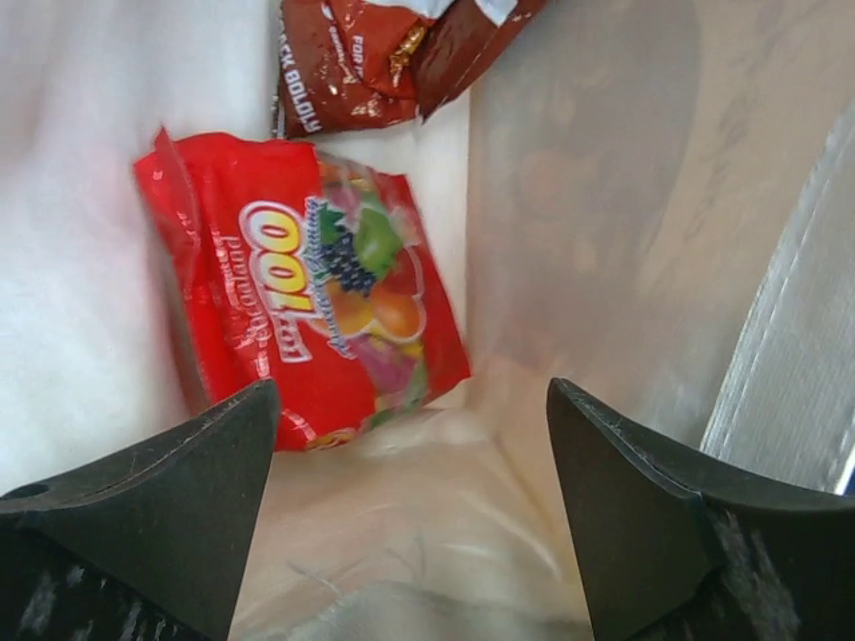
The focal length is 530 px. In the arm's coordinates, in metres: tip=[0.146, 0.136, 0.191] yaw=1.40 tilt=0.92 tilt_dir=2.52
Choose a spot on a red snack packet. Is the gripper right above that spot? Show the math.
Red snack packet: at (309, 295)
Going straight down, the gripper lands at: (319, 358)
Offset right in the image ≈ -0.002 m
Offset up in the image ≈ 0.027 m
Image right, in the arm's axes = (cos(yaw), sin(yaw)) = (cos(1.40), sin(1.40)) = (0.170, 0.985)
Image up, in the arm's axes = (-sin(yaw), cos(yaw)) = (-0.985, 0.170)
Move = offset right × image right + offset up × image up = -0.002 × (0.170, 0.985) + 0.027 × (-0.985, 0.170) = (-0.027, 0.003) m
Goal = tip + move = (0.146, 0.136) + (-0.027, 0.003) = (0.119, 0.139) m
Length of the move = √((-0.027)² + 0.003²) = 0.027 m
Lined up (within 0.02 m)? 0.027 ≥ 0.02, so no
